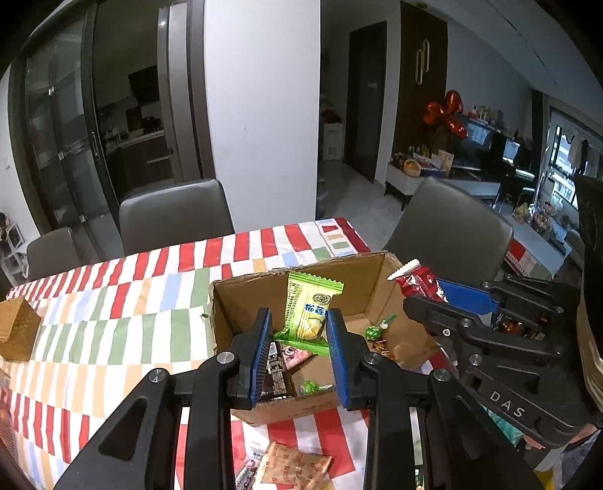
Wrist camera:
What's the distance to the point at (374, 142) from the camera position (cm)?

244.5

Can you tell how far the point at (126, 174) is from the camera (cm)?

250.3

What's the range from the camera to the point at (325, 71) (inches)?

111.4

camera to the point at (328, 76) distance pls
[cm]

280.7

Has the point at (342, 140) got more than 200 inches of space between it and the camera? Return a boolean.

False

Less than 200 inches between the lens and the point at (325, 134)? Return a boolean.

True

